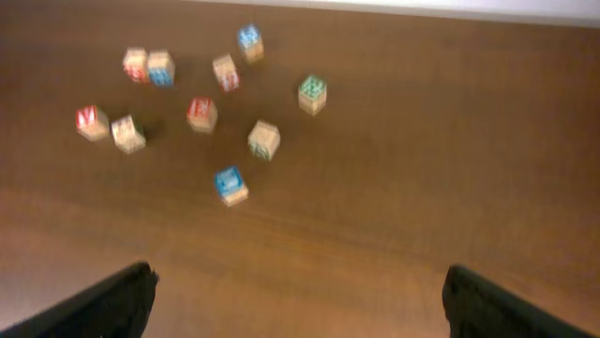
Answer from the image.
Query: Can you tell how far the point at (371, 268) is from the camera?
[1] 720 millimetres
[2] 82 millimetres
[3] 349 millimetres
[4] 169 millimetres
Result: 3
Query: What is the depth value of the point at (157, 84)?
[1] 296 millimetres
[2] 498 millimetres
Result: 2
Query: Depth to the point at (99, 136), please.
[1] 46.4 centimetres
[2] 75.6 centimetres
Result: 1
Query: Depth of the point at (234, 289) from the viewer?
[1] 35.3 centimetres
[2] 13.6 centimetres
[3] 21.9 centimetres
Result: 1
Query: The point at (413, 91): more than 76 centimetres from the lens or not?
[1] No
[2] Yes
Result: 1
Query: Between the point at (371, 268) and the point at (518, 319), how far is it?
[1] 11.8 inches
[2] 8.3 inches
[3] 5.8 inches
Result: 1
